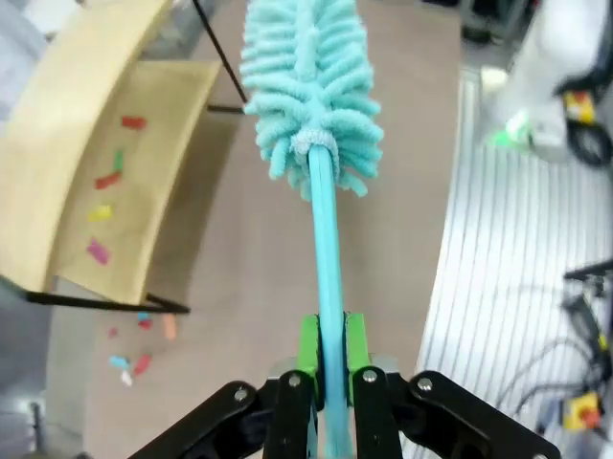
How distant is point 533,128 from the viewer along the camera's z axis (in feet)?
2.176

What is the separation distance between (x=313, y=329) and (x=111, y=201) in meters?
0.455

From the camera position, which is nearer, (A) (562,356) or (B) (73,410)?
(A) (562,356)

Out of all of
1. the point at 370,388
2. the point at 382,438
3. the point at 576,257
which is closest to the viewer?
the point at 382,438

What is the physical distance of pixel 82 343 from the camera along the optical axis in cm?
153.2

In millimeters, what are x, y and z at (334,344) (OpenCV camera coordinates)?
(9, 41, 127)

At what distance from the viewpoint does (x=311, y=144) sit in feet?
0.467

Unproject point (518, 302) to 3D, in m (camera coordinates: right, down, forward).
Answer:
(0.437, 0.142, 0.639)

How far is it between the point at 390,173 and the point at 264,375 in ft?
1.318

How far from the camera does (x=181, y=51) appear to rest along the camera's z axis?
1.281 metres

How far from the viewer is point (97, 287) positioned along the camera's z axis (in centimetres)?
43.3

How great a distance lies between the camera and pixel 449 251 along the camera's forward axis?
68.3cm

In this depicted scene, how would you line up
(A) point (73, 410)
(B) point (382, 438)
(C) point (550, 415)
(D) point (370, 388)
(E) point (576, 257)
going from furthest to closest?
1. (A) point (73, 410)
2. (E) point (576, 257)
3. (C) point (550, 415)
4. (D) point (370, 388)
5. (B) point (382, 438)

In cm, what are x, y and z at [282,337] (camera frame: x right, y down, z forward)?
(-4.8, 16.5, 54.8)

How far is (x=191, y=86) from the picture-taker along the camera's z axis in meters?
0.490

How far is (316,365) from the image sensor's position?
0.113 m

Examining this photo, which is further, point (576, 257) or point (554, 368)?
point (576, 257)

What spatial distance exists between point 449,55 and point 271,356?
68.8cm

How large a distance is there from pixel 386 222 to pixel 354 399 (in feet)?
1.621

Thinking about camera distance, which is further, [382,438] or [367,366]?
[367,366]

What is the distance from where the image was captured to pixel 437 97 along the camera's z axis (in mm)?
613

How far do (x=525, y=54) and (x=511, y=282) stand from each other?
1.547 ft

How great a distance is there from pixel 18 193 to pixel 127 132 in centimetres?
24.3
